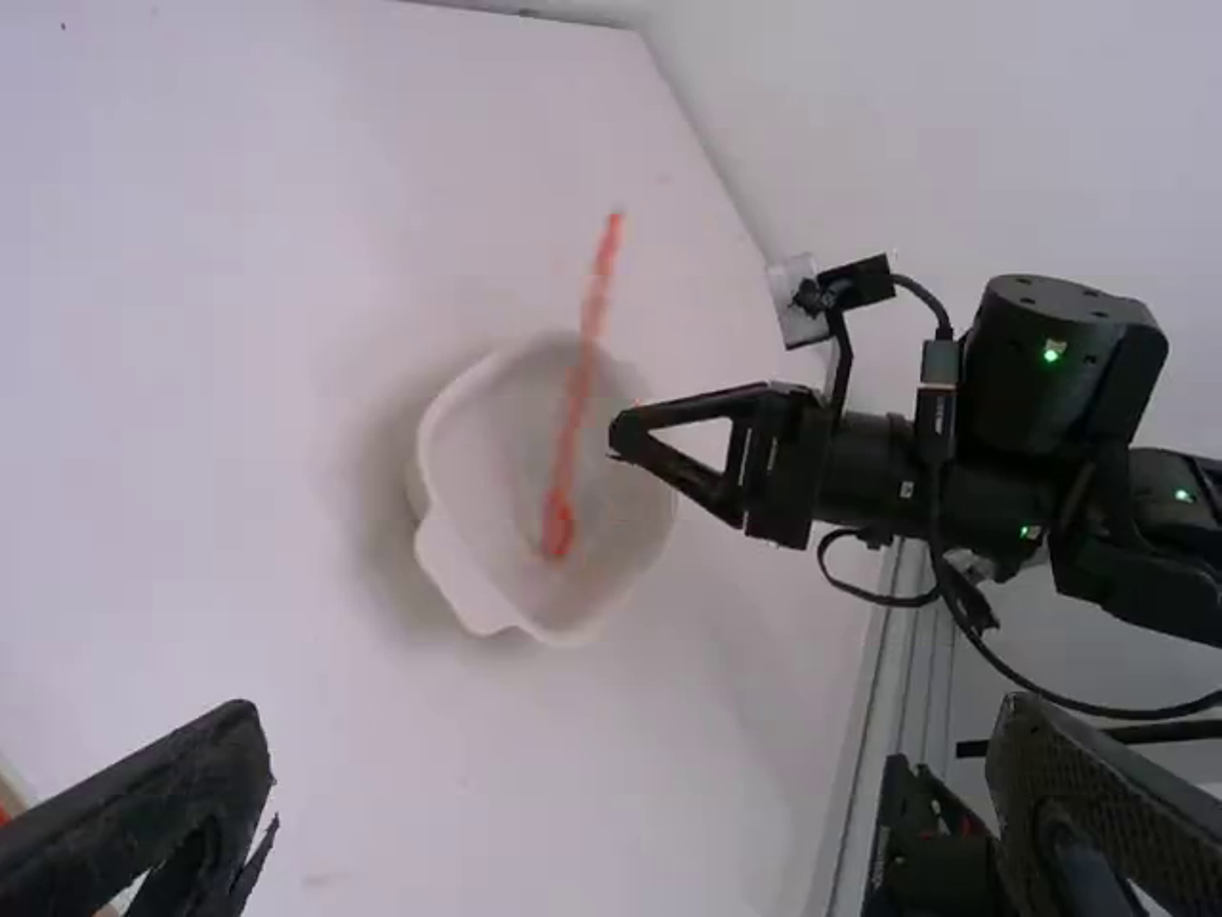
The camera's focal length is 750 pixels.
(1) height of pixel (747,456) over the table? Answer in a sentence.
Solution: Relative to the table, the height of pixel (747,456) is 14.3 cm.
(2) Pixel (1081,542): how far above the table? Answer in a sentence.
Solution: Measured up from the table, pixel (1081,542) is at 25.2 cm.
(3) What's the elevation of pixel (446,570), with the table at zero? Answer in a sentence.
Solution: Relative to the table, the height of pixel (446,570) is 4.1 cm.
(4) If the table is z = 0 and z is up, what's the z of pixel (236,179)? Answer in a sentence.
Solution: Pixel (236,179) is 0.0 cm above the table.
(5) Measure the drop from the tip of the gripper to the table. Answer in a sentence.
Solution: To bring its tips level with the table, the hand must descend 22.8 cm.
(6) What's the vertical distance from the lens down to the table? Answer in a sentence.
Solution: The camera is 29.2 cm above the table.
